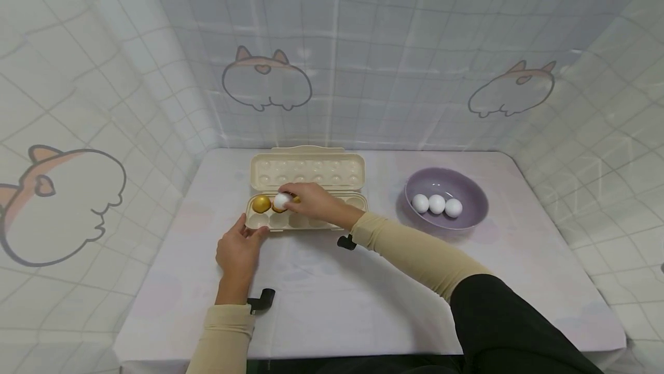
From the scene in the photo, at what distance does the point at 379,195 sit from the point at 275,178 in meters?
0.30

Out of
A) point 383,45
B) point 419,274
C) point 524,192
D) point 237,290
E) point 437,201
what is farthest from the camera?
point 524,192

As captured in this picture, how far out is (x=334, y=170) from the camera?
658mm

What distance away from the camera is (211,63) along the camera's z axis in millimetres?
537

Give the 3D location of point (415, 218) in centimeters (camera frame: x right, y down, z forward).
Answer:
(19.5, 9.2, 63.5)

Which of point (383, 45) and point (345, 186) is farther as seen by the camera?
point (345, 186)

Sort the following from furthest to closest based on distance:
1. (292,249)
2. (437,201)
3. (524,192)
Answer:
(524,192) → (437,201) → (292,249)

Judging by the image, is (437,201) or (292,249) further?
(437,201)

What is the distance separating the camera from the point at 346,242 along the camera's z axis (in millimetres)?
503

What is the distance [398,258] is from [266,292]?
0.29 metres

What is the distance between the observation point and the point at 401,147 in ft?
2.59

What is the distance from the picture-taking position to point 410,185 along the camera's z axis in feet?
2.17

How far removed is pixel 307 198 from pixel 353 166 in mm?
230

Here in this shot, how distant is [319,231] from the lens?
0.59 m

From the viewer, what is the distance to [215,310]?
41.7 centimetres

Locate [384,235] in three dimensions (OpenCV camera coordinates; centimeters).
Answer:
(7.4, 9.0, 41.0)

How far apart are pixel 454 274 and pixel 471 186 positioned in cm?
34.8

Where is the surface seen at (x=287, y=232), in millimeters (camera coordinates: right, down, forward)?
(-131, 122, 588)

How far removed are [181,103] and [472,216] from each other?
31.92 inches

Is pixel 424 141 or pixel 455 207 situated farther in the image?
pixel 424 141

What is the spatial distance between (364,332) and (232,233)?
35.0 cm

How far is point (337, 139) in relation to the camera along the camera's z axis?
2.458 feet

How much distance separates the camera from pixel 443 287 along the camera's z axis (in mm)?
365
